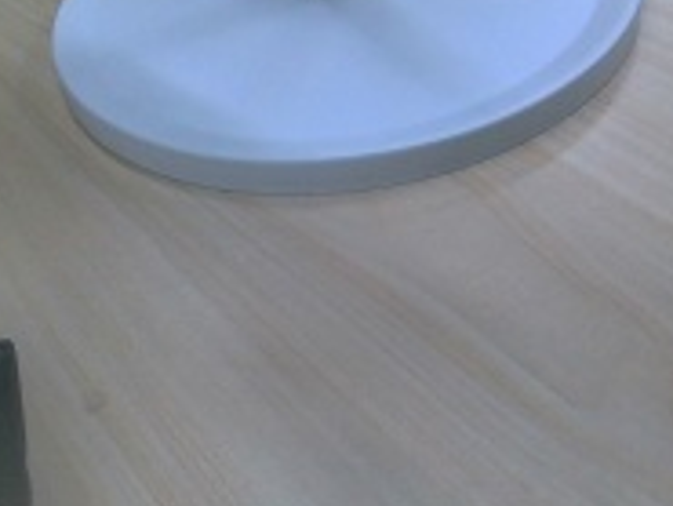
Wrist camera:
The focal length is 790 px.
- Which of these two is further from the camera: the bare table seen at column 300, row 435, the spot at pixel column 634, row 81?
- The spot at pixel column 634, row 81.
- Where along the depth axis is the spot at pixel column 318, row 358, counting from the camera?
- 19 cm.
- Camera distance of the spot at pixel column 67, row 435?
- 18 cm.
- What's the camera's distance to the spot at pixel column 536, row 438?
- 17 cm.
